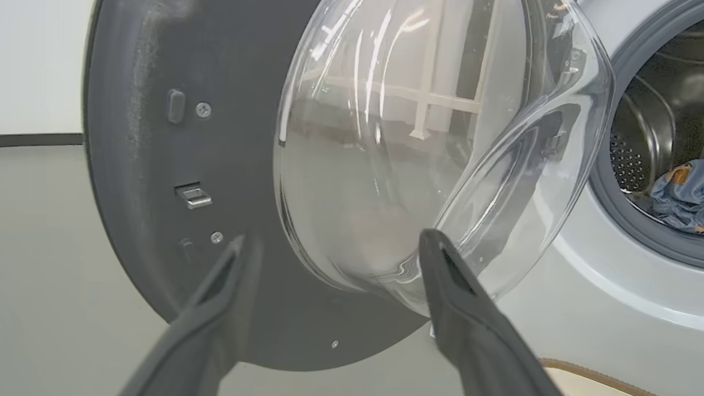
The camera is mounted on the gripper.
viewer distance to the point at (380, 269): 259mm
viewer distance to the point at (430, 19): 218mm
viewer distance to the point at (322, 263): 254mm
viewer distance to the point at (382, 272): 261mm
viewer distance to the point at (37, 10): 1196mm
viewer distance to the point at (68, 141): 1411mm
